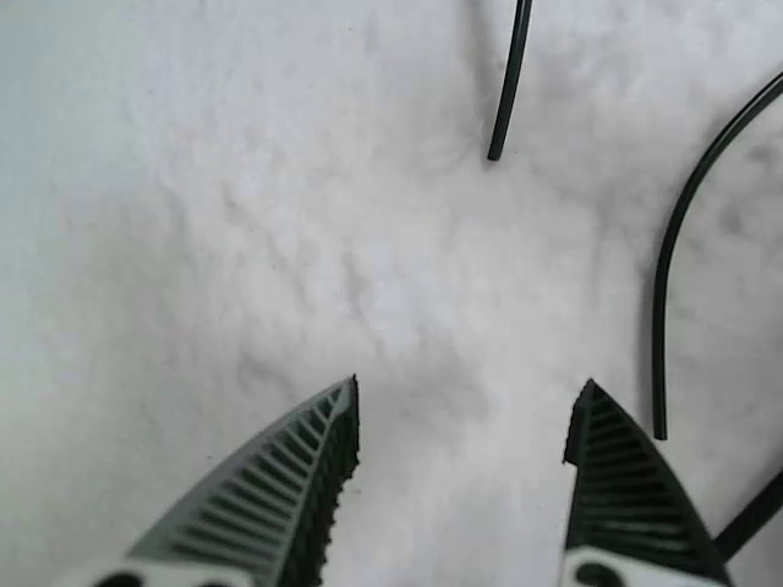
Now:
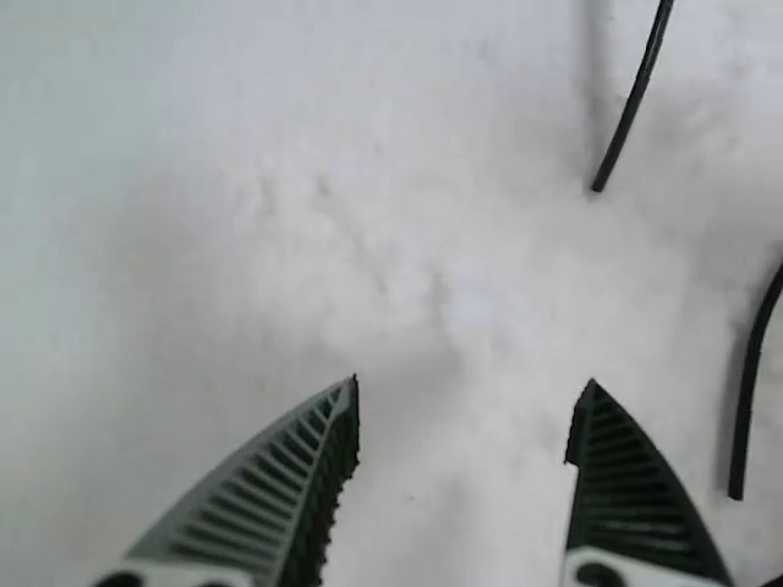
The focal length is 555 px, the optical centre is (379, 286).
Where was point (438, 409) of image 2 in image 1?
[373, 396]
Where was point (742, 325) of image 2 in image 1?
[647, 270]
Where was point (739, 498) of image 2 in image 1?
[664, 438]
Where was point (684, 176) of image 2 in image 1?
[576, 132]
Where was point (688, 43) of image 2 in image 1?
out of view
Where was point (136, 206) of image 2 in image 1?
[56, 242]
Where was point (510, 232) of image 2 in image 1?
[417, 214]
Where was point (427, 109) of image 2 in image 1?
[320, 102]
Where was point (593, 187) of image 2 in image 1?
[490, 156]
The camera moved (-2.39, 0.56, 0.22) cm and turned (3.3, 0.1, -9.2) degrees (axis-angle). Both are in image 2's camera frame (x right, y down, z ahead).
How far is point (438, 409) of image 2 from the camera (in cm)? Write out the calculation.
In image 1: (373, 396)
Lens distortion: small
Without the rotation = (373, 396) rotated by (-3.3, -0.1, 9.2) degrees = (352, 427)
Disparity in x = 352 - 438 = -86 px
Pixels from centre = 352 - 379 = -27 px
Depth = (focal length * move right - pixels from centre * move ahead) / disparity = (555 * (-2.39) - (-27) * 0.22) / (-86) = (-1326.45 - (-5.94)) / (-86) = -1320.51 / (-86) = 15.4 cm
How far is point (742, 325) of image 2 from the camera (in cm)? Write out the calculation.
In image 1: (647, 270)
Lens distortion: small
Without the rotation = (647, 270) rotated by (-3.3, -0.1, 9.2) degrees = (643, 345)
Disparity in x = 643 - 742 = -99 px
Pixels from centre = 643 - 379 = 264 px
Depth = (focal length * move right - pixels from centre * move ahead) / disparity = (555 * (-2.39) - 264 * 0.22) / (-99) = (-1326.45 - 58.08) / (-99) = -1384.53 / (-99) = 14.0 cm
